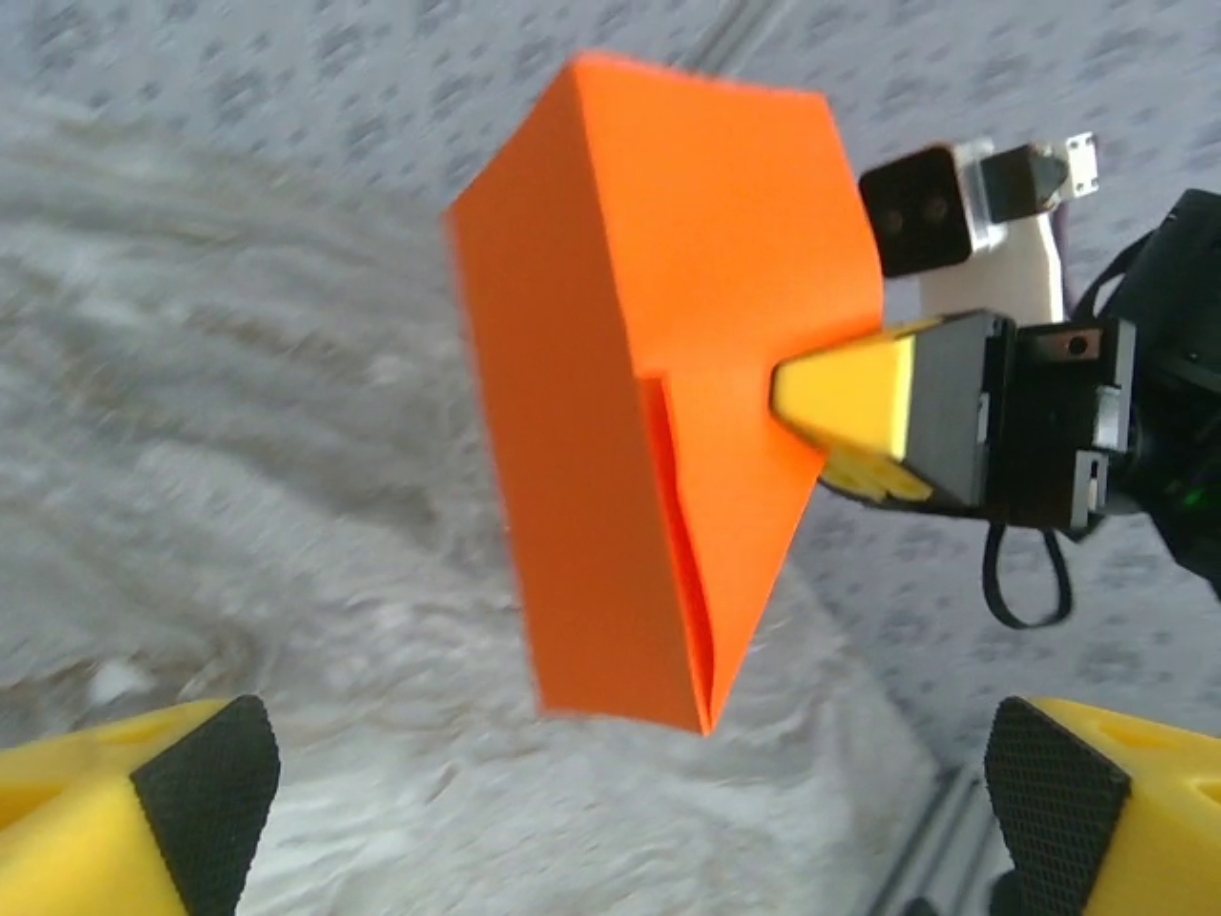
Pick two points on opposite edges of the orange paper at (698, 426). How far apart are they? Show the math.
Actual size ≈ 17.2 cm
Edges: (627, 62), (743, 657)
Apparent size = √((743 − 627)² + (657 − 62)²) = 606 px
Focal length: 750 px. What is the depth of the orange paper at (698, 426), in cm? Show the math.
Depth = focal length × actual size ÷ apparent size = 750 × 17.2 ÷ 606 = 21.3 cm
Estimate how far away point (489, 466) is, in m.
0.541
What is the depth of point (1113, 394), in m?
0.220
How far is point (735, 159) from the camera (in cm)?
22.6
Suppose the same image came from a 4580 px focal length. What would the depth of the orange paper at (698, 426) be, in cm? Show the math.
Depth = focal length × actual size ÷ apparent size = 4580 × 17.2 ÷ 606 = 130.0 cm
